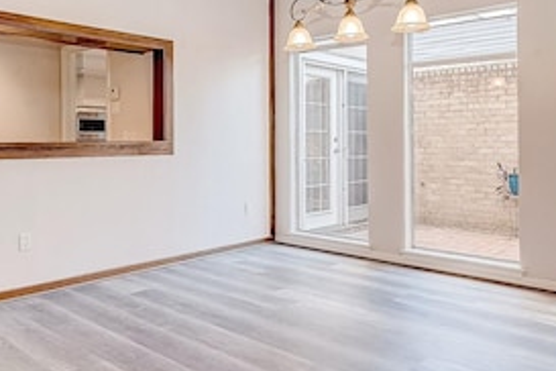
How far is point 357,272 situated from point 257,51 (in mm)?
2339

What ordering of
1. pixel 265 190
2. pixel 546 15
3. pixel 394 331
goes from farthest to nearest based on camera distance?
1. pixel 265 190
2. pixel 546 15
3. pixel 394 331

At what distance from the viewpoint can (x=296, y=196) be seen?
19.2 feet

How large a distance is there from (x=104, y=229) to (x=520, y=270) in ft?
9.99

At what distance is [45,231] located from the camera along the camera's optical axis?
3905 mm

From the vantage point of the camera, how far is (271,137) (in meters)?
5.81

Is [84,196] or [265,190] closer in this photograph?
[84,196]

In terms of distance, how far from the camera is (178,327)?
3344 millimetres

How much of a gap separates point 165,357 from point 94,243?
1.61 metres

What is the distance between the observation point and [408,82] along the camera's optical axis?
4.79 m

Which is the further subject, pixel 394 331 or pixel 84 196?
pixel 84 196

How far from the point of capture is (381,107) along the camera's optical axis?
16.1 feet

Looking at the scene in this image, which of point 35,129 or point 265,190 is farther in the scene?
point 265,190

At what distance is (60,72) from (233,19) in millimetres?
1872

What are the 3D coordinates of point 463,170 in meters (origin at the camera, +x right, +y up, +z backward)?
(1.58, 0.17, -5.10)

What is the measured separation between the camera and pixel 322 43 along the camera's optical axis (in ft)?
17.6

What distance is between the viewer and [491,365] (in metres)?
2.93

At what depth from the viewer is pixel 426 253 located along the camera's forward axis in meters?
4.83

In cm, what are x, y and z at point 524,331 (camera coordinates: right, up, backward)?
(133, -76, -342)

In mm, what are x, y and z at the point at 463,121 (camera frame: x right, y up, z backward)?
(1560, 581, -4942)

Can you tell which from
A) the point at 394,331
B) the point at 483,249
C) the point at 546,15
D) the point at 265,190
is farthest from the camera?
the point at 265,190

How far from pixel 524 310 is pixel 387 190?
1.51 meters

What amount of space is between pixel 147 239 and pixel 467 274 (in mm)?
2496
